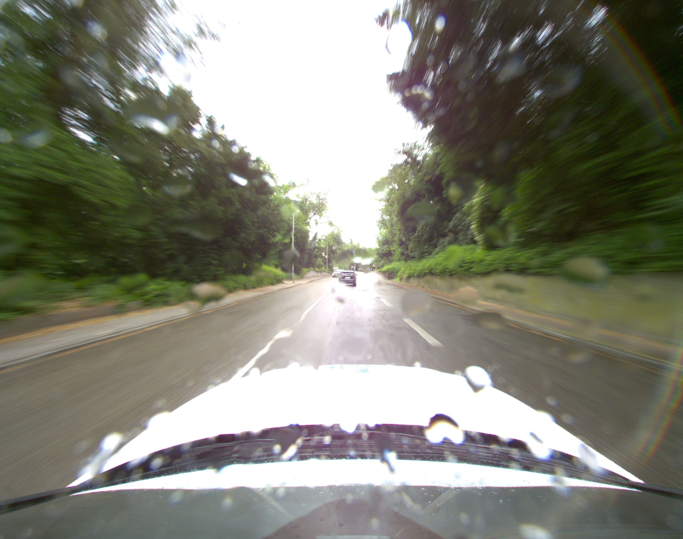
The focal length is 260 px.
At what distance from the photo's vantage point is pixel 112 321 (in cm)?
815

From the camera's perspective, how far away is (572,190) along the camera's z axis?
7.38 m

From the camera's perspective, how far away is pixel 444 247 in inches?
761

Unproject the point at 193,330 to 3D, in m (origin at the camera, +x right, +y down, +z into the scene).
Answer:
(-4.33, 1.75, 7.24)

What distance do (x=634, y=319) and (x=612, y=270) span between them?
1.13 metres

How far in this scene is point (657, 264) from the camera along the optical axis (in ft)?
16.4

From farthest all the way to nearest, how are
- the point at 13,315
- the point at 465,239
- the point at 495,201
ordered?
the point at 465,239, the point at 495,201, the point at 13,315

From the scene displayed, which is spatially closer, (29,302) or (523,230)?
(29,302)

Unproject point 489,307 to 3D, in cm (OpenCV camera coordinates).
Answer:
(568, 153, 1014)

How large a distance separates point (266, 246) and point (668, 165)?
23807mm

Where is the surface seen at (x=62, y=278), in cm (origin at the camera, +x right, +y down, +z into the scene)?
(-1022, 36, 920)

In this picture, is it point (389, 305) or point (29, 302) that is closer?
point (29, 302)

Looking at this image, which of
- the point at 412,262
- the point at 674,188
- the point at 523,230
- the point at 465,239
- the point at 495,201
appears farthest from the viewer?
the point at 412,262

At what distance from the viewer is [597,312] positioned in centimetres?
634

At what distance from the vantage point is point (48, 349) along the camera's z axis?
5.35 meters

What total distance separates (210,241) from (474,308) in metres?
13.8

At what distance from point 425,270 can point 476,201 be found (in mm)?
9819

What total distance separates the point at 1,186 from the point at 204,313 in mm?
6213

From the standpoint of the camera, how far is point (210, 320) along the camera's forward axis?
8.61m

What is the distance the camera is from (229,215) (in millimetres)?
14164

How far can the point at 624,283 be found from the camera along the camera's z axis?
5744 mm

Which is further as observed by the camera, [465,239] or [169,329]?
[465,239]

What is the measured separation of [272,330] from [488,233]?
1023 cm
